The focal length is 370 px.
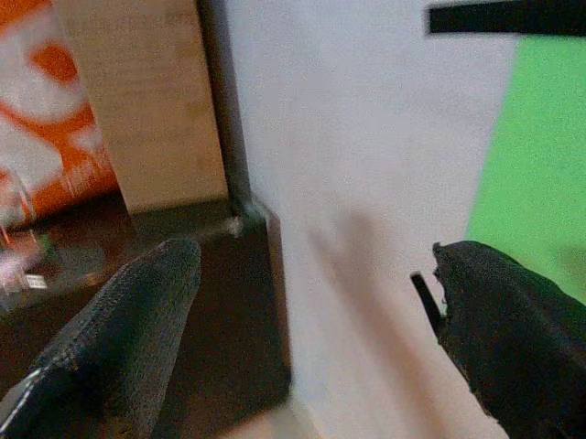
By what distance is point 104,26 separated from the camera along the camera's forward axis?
0.471 m

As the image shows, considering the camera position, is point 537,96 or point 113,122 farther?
point 113,122

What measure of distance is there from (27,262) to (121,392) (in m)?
0.555

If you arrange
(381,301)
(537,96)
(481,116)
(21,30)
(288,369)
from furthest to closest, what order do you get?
(288,369), (21,30), (381,301), (481,116), (537,96)

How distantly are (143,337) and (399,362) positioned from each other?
0.407 m

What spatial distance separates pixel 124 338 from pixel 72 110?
606 millimetres

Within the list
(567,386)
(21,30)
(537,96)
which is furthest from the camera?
(21,30)

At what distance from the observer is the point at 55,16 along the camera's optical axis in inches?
20.07

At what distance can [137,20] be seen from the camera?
478 millimetres

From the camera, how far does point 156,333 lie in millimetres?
71

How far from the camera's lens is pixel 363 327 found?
467mm

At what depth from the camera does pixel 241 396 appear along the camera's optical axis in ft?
2.620

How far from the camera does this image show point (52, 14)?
1.666ft

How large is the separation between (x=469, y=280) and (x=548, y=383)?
26 mm

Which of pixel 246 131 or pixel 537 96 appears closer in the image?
pixel 537 96

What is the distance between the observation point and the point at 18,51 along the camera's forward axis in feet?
1.632

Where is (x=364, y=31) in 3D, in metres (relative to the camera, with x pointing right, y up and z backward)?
(0.056, 0.144, -0.289)

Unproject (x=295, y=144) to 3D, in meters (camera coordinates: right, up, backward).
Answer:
(0.002, 0.088, -0.467)

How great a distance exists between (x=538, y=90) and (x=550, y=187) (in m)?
0.051

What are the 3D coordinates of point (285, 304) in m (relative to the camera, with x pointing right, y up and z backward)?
(-0.016, -0.169, -0.707)

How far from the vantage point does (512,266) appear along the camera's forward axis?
7.9 cm

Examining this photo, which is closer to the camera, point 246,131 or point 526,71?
point 526,71

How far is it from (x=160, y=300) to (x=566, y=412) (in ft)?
0.240
